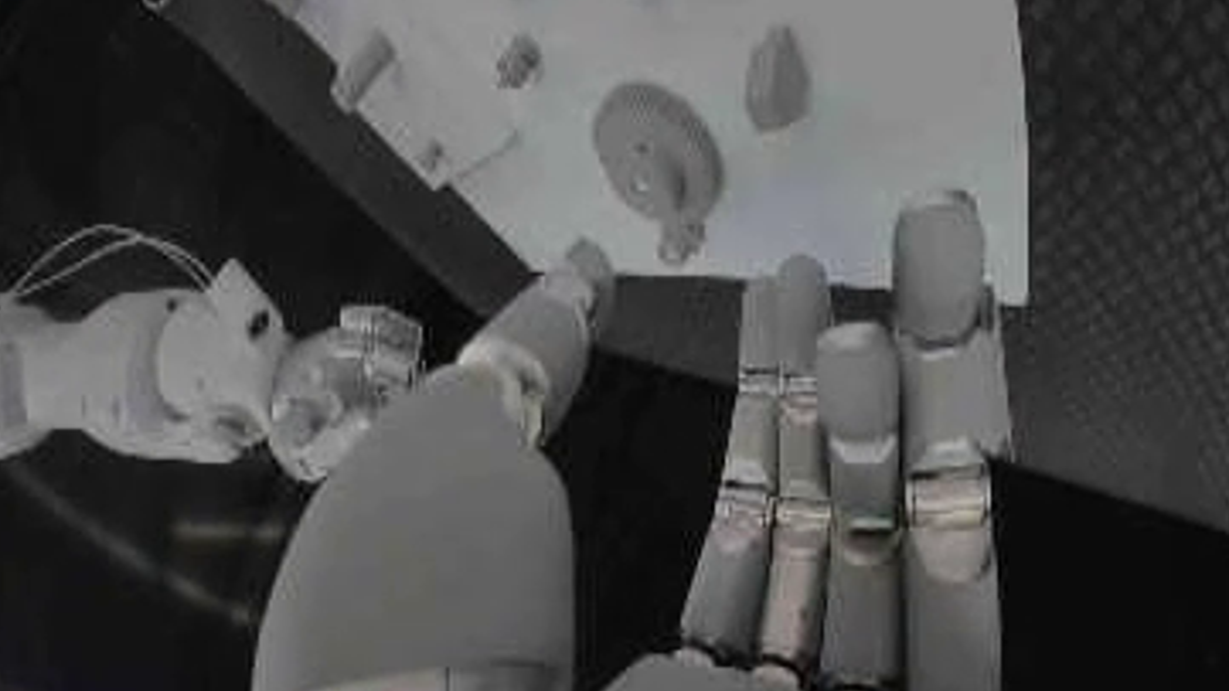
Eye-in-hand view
The real-world width of the gear at (651, 144) is close to 0.060 meters.
The gear at (651, 144) sits 0.172 meters from the camera.
